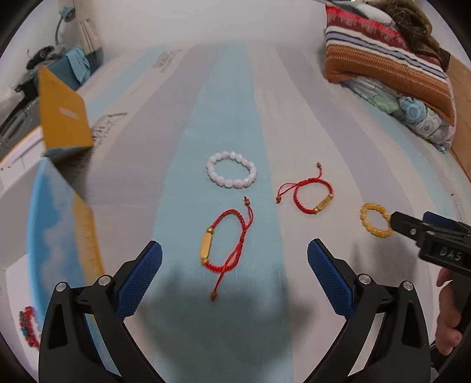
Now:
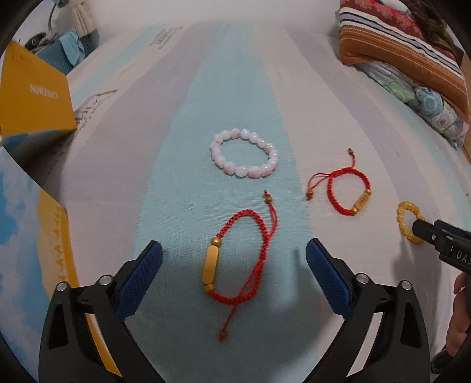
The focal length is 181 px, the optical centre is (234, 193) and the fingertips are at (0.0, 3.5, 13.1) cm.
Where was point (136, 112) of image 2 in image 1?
[147, 135]
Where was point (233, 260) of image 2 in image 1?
[221, 242]
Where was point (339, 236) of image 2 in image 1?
[302, 229]
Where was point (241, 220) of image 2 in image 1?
[228, 216]
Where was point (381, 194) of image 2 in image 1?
[344, 197]
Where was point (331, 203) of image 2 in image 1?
[296, 205]
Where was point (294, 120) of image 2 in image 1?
[273, 142]
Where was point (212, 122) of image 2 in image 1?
[208, 145]
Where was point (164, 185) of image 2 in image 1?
[174, 193]
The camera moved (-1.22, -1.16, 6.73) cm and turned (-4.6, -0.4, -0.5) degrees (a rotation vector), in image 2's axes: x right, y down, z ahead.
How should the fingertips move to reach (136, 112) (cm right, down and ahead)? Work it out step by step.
In image 1: (147, 135)
Lens distortion: too large to triangulate
Depth ≈ 23.1 cm
Right of the camera ≈ -15.1 cm
Down from the camera ≈ -12.6 cm
Offset = (right, down, depth) - fingertips = (-15.1, -12.6, 23.1) - (0.0, 3.5, 13.1) = (-15.1, -16.1, 10.0) cm
Between the fingers? no
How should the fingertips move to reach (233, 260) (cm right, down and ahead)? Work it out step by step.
In image 1: (221, 242)
Lens distortion: small
Corrected for the turn = (221, 242) rotated by (4.6, 0.4, 0.5) degrees = (222, 227)
Parallax in y = 227 - 260 = -33 px
Pixels from centre = 227 - 193 = 34 px
Depth = (focal length * move down - pixels from centre * move ahead) / parallax = (181 * (-1.16) - 34 * 6.73) / (-33) = (-209.96 - 228.82) / (-33) = -438.78 / (-33) = 13.3 cm
Right of the camera ≈ -0.1 cm
Down from the camera ≈ 5.2 cm
Offset = (right, down, depth) - fingertips = (-0.1, 5.2, 13.3) - (0.0, 3.5, 13.1) = (-0.1, 1.7, 0.2) cm
Between the fingers? maybe
